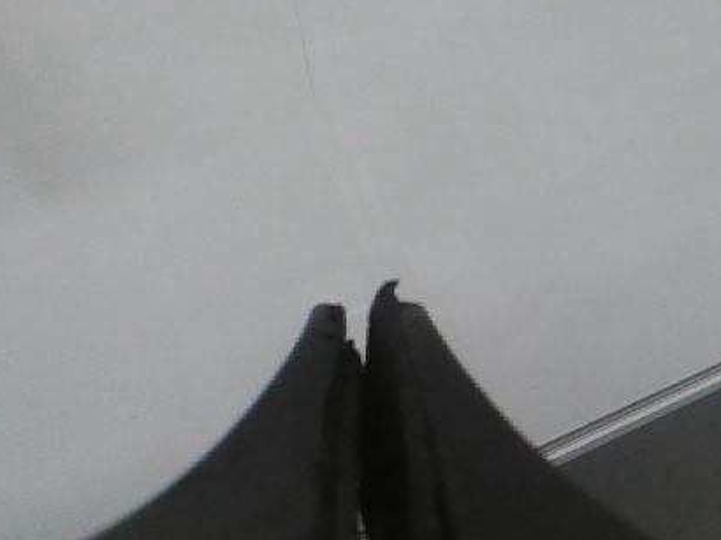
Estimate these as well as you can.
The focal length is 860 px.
Give me the depth of the point at [4, 430].
(A) 220.6 centimeters
(B) 66.5 centimeters
(C) 121.2 centimeters
(D) 36.5 centimeters
D
Camera-to-point at [408, 55] range?
(A) 35.8 centimeters
(B) 78.4 centimeters
A
Please report the distance between the lens and the point at [407, 226].
(A) 39.5 centimeters
(B) 77.3 centimeters
A
Please compute the straight-line distance between the point at [4, 430] and the point at [554, 74].
(A) 80.4 centimeters
(B) 47.5 centimeters
(C) 16.6 centimeters
(D) 28.1 centimeters
D
Next: the point at [554, 74] or the point at [57, 173], which is closer to the camera?
(A) the point at [57, 173]
(B) the point at [554, 74]
A
What's the z-distance of the point at [148, 247] from the camera?
(A) 35.3 centimeters
(B) 24.2 centimeters
A
Distance of the point at [285, 159] from the lens?
(A) 59.7 centimeters
(B) 35.8 centimeters
B
